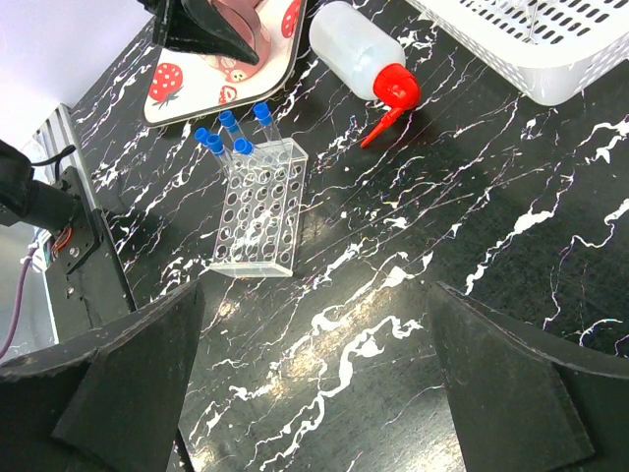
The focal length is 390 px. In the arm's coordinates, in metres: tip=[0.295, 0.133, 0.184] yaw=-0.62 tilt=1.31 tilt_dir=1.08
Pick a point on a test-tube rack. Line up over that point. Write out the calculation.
Test-tube rack: pixel (257, 238)
Where the gripper would land: (416, 346)
Error right in the image ≈ -0.152 m
Error up in the image ≈ 0.119 m
Image right, in the arm's axes = (cos(yaw), sin(yaw)) = (cos(-0.62), sin(-0.62)) = (0.814, -0.581)
Image up, in the arm's axes = (-sin(yaw), cos(yaw)) = (0.581, 0.814)
Move = error right × image right + error up × image up = -0.152 × (0.814, -0.581) + 0.119 × (0.581, 0.814) = (-0.055, 0.185) m
Goal = tip + move = (0.295, 0.133) + (-0.055, 0.185) = (0.240, 0.318) m
Length of the move = √((-0.055)² + 0.185²) = 0.193 m
Lined up to begin with (within 0.02 m)? 0.193 ≥ 0.02, so no
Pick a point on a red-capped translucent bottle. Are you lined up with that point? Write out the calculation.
Red-capped translucent bottle: pixel (368, 59)
Where the gripper would land: (416, 346)
Error right in the image ≈ -0.005 m
Error up in the image ≈ 0.245 m
Image right, in the arm's axes = (cos(yaw), sin(yaw)) = (cos(-0.62), sin(-0.62)) = (0.814, -0.581)
Image up, in the arm's axes = (-sin(yaw), cos(yaw)) = (0.581, 0.814)
Move = error right × image right + error up × image up = -0.005 × (0.814, -0.581) + 0.245 × (0.581, 0.814) = (0.138, 0.202) m
Goal = tip + move = (0.295, 0.133) + (0.138, 0.202) = (0.433, 0.335) m
Length of the move = √(0.138² + 0.202²) = 0.245 m
Lined up (within 0.02 m)? 0.245 ≥ 0.02, so no
